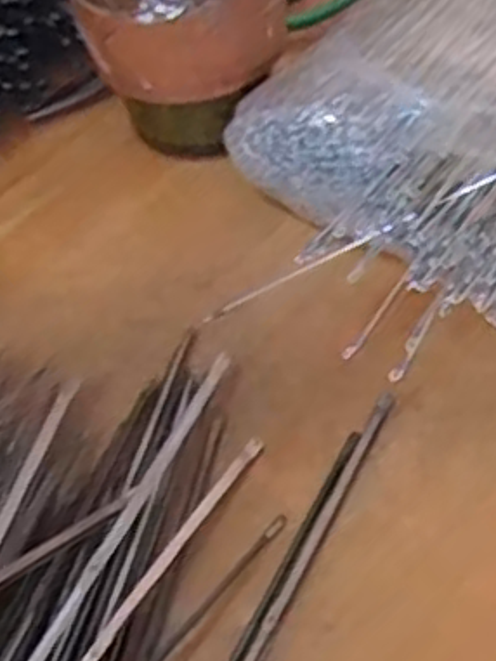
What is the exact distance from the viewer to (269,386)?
361 mm

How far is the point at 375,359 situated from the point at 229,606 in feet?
0.343

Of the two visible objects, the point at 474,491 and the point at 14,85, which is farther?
the point at 14,85

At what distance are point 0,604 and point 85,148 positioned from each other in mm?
224

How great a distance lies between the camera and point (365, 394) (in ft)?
1.141

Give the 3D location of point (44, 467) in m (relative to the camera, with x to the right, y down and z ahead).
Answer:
(-0.069, 0.047, 0.338)

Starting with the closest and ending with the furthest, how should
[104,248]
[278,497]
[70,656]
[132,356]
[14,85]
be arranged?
[70,656], [278,497], [132,356], [104,248], [14,85]

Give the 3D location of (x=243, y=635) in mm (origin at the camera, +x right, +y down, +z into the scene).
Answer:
(-1, 94, 301)

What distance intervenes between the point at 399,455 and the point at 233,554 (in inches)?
2.56

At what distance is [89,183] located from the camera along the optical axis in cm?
43.6

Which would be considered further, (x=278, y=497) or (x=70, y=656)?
(x=278, y=497)

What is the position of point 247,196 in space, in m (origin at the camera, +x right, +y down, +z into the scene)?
(0.000, -0.057, 0.419)

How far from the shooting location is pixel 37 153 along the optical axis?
45.4cm

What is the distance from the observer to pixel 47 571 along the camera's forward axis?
30.7 centimetres

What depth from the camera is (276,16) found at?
1.300 ft

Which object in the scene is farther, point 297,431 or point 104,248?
point 104,248

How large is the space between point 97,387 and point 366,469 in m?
0.105

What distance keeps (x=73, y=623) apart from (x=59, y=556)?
0.021 metres

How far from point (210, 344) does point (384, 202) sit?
0.289ft

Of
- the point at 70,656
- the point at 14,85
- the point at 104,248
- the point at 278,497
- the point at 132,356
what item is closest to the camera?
the point at 70,656

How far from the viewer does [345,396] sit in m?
0.350

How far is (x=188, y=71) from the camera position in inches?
15.34

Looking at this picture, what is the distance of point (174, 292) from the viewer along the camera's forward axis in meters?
0.395
